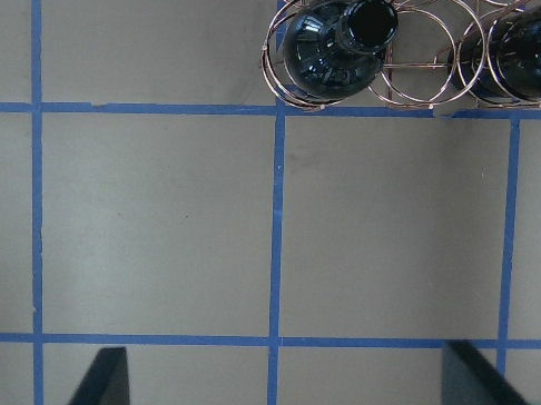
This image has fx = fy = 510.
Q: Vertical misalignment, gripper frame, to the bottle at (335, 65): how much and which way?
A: Up: 10.8 cm
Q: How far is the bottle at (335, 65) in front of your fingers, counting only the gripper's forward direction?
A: ~18.6 cm
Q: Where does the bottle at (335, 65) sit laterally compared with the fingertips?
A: Right: 4.8 cm
